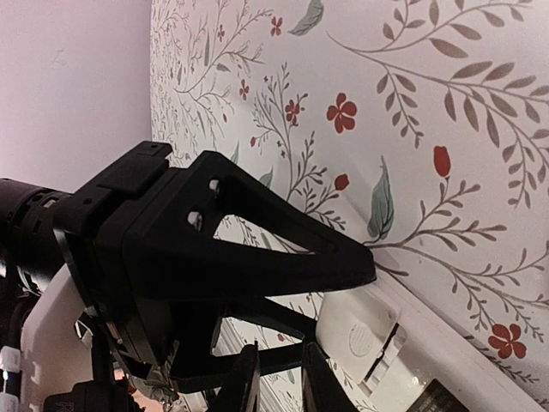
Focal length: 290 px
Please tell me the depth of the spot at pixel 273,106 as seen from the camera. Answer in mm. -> 158 millimetres
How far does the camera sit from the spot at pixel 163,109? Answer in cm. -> 44.3 centimetres
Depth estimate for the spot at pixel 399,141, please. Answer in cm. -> 9.3 centimetres
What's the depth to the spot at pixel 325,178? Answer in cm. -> 13.2 centimetres
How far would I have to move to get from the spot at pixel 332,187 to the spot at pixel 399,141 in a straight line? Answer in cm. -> 4.3 centimetres
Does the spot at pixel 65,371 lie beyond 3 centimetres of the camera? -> yes
